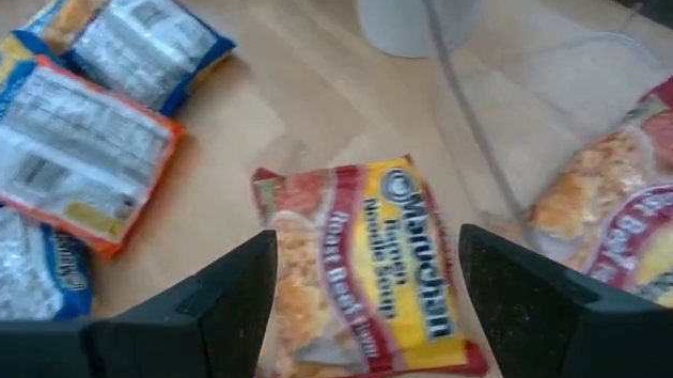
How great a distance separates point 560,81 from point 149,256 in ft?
1.040

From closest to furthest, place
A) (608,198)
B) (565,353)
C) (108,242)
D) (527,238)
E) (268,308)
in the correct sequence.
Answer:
(565,353) < (268,308) < (608,198) < (527,238) < (108,242)

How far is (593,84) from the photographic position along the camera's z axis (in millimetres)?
234

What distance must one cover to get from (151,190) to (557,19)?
0.327 metres

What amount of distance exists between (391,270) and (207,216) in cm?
14.4

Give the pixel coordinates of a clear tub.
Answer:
(570,124)

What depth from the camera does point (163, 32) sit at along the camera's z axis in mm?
286

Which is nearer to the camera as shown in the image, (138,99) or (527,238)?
(527,238)

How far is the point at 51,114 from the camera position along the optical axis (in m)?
0.240

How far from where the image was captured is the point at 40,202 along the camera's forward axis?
23.0cm

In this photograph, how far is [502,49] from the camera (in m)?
0.258

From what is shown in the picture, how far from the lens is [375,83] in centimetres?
27.0

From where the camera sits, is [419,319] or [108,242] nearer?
[419,319]

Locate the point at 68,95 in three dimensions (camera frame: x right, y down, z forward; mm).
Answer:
(-193, -67, 248)

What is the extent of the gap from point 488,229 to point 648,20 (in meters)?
0.189

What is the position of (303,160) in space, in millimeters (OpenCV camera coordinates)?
(-24, -21, 257)

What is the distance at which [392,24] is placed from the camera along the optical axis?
10.24 inches

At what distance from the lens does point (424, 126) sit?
0.815 feet

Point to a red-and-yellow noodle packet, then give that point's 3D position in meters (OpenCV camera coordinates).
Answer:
[365,263], at (0.016, 0.040, 0.187)
